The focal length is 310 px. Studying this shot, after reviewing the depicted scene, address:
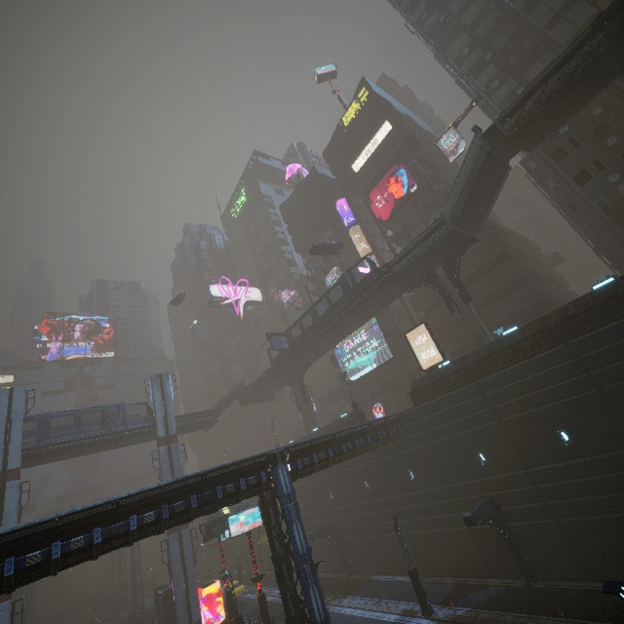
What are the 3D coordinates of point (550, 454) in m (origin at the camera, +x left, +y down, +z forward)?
(-14.70, 8.81, 19.23)

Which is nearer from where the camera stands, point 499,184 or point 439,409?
point 439,409

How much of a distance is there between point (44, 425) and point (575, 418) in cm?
4629

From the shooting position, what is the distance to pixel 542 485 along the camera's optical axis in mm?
19391

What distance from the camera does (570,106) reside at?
862 inches

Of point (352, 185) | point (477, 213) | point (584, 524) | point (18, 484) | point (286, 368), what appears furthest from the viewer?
point (352, 185)

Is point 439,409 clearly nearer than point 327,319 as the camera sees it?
Yes

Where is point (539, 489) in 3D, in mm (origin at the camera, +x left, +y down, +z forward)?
(-14218, 11112, 19484)

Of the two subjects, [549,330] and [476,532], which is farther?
[476,532]

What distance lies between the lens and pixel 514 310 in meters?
30.4

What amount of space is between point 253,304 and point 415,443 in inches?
2085

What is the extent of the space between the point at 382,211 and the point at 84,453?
153ft

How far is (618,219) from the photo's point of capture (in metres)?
23.8

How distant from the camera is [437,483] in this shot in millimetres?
24828

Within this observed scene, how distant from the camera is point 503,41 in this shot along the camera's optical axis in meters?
32.2

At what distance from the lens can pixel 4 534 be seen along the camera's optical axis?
12.6m

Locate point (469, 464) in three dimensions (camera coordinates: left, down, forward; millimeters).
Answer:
(-11576, 11218, 22938)

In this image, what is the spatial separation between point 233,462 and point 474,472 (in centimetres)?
1737

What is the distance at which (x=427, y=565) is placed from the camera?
83.0ft

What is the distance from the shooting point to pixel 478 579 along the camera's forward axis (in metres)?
22.0

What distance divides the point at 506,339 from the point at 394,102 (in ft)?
144

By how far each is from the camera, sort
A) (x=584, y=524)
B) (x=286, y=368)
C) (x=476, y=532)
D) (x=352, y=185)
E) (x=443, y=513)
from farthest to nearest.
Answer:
1. (x=352, y=185)
2. (x=286, y=368)
3. (x=443, y=513)
4. (x=476, y=532)
5. (x=584, y=524)

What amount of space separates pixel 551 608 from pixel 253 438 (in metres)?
68.4
